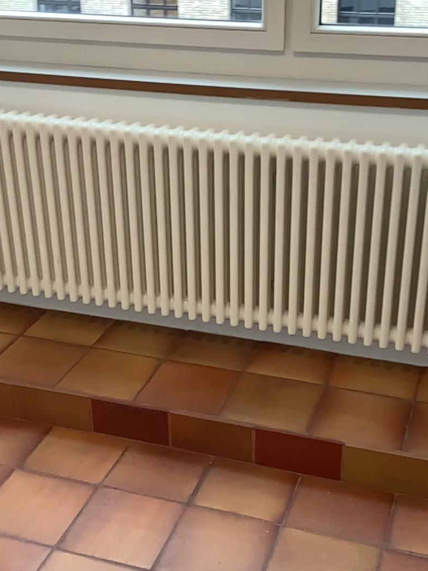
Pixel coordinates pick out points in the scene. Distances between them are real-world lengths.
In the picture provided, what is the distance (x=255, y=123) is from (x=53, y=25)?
78 cm

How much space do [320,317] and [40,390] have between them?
0.85 meters

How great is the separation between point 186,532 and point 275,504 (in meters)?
0.25

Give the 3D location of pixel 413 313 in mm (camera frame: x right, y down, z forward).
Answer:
(576, 81, 2470)

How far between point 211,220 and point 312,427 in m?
0.67

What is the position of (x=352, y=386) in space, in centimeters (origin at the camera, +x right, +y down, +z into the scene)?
(41, 30, 251)

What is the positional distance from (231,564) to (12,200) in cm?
134

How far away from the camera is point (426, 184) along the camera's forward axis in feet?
7.56

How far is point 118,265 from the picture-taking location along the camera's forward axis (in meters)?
2.71

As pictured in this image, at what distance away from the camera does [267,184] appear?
2.44 meters

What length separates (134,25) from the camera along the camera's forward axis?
2.64 meters

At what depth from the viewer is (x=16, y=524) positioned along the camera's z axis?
2.16 meters

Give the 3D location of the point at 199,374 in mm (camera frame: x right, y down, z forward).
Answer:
(-45, 267, 2580)

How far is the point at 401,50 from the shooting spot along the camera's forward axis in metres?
2.36

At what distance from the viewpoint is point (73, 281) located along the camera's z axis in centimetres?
280

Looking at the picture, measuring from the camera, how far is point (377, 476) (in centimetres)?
224

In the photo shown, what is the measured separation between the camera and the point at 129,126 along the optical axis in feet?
8.17
